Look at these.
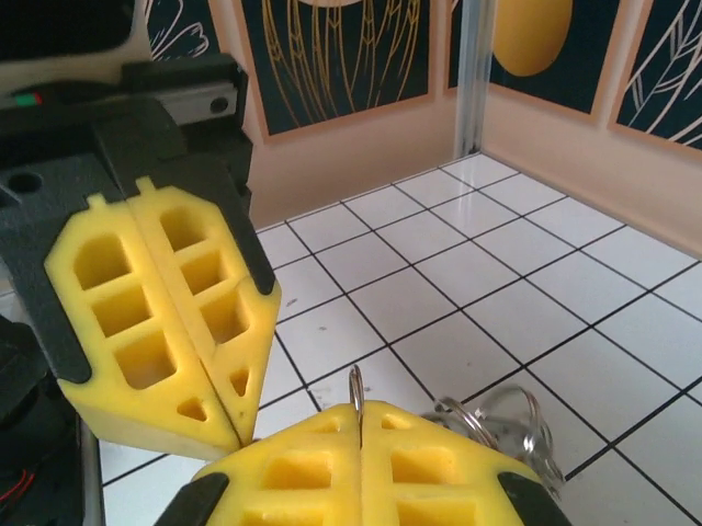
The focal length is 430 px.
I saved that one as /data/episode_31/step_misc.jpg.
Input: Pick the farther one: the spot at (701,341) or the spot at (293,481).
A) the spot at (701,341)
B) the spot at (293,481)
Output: A) the spot at (701,341)
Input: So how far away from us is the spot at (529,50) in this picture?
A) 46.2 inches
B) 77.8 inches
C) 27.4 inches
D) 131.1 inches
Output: C) 27.4 inches
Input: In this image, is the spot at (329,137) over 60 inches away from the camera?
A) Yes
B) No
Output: B) No
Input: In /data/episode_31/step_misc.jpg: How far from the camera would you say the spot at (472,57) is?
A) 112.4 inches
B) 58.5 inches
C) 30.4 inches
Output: C) 30.4 inches
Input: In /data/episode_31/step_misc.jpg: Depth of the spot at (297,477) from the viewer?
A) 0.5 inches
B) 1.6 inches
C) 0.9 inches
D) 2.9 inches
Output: D) 2.9 inches
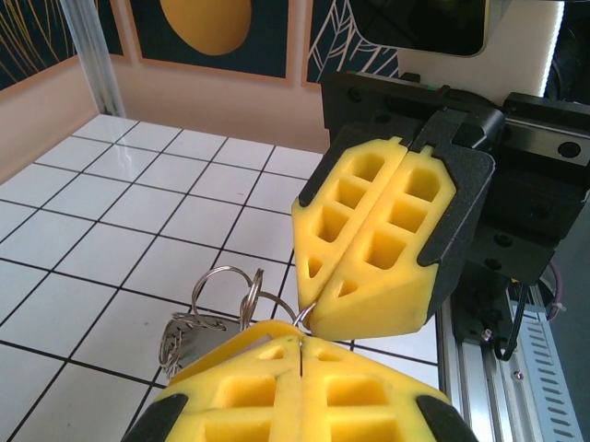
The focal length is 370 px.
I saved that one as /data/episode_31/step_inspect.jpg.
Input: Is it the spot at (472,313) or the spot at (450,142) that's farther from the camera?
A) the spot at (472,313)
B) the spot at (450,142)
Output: A) the spot at (472,313)
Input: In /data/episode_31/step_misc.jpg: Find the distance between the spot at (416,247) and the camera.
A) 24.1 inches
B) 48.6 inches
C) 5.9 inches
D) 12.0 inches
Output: A) 24.1 inches
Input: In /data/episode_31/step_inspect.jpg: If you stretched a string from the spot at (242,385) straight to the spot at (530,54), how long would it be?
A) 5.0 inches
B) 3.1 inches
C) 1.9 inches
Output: A) 5.0 inches
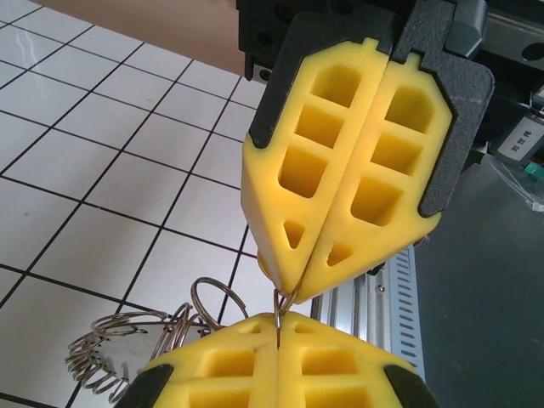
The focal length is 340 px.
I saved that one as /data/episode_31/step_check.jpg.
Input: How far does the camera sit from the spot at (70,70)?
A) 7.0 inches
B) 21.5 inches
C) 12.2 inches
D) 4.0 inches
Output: B) 21.5 inches
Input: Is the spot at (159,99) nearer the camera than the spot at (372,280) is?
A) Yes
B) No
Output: B) No
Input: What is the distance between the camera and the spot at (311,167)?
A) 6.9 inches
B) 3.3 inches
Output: B) 3.3 inches
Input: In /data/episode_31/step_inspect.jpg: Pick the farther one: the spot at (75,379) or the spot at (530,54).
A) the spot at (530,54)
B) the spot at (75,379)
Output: B) the spot at (75,379)
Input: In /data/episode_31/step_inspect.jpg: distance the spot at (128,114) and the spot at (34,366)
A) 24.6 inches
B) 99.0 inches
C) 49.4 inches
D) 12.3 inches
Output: A) 24.6 inches
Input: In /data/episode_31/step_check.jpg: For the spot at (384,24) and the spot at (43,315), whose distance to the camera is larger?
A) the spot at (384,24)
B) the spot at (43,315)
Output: B) the spot at (43,315)
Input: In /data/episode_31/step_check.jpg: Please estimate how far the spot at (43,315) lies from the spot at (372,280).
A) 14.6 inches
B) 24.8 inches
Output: A) 14.6 inches
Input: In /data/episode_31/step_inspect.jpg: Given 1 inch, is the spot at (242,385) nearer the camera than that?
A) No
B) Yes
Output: A) No
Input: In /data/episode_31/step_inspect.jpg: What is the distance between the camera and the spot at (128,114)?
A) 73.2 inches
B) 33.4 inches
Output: B) 33.4 inches
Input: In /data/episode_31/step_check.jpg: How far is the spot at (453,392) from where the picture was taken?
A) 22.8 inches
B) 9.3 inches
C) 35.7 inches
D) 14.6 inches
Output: D) 14.6 inches
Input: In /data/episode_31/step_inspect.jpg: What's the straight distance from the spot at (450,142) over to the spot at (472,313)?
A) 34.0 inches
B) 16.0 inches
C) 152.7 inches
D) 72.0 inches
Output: B) 16.0 inches
